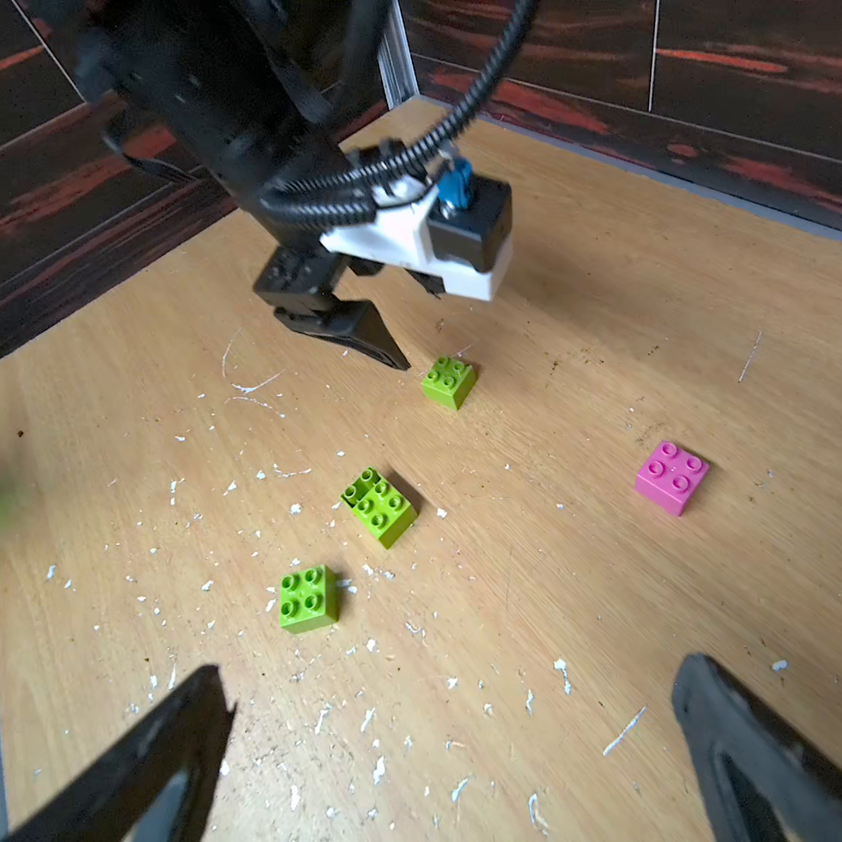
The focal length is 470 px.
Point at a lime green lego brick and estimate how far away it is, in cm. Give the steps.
Position in the image: (311, 603)
Edges: (280, 604), (336, 594)
Apparent span = sqrt((336 - 280)^2 + (604 - 594)^2) = 57 px
Actual span ≈ 3.6 cm
Distance from the camera = focal length * actual span / apparent span = 470 * 3.6 / 57 = 29.7 cm
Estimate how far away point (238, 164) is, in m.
0.219
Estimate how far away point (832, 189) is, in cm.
40.4
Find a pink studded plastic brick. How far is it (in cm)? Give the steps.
Position in the image: (671, 475)
Edges: (654, 501), (685, 451)
Apparent span = sqrt((685 - 654)^2 + (501 - 451)^2) = 59 px
Actual span ≈ 3.6 cm
Distance from the camera = focal length * actual span / apparent span = 470 * 3.6 / 59 = 28.7 cm
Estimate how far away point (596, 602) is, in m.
0.282
